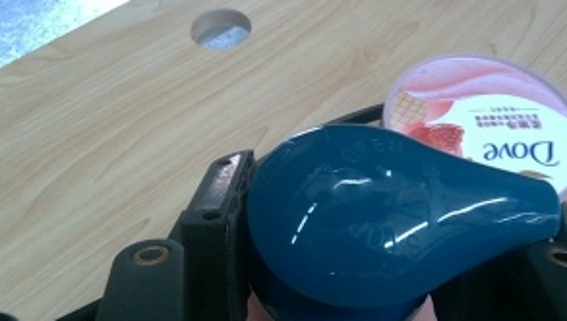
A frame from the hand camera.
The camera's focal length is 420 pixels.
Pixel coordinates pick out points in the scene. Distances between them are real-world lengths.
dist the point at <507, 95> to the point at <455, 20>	0.17 m
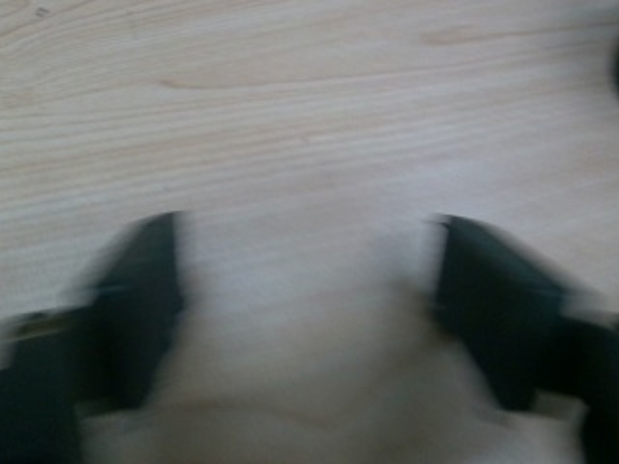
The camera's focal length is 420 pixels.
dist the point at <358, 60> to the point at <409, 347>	0.09 m
